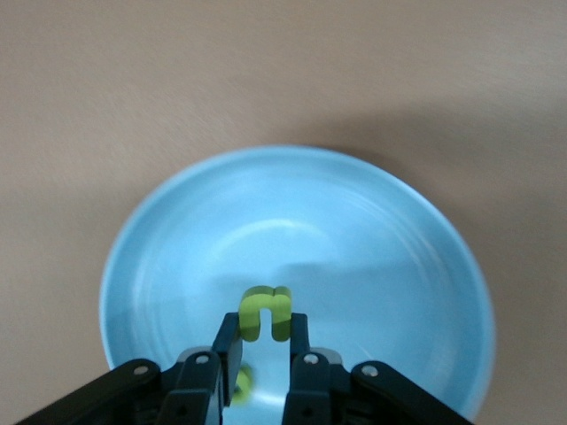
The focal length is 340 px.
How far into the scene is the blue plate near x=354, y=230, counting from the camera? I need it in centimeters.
18.1 cm.

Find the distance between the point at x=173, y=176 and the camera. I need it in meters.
0.190 m.

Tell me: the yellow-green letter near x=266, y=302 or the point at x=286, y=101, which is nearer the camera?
The yellow-green letter near x=266, y=302.

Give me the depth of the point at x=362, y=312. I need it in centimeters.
19.1 cm.

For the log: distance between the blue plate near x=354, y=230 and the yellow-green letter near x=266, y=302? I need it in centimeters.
6.6 cm.

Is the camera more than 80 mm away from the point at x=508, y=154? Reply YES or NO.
YES.

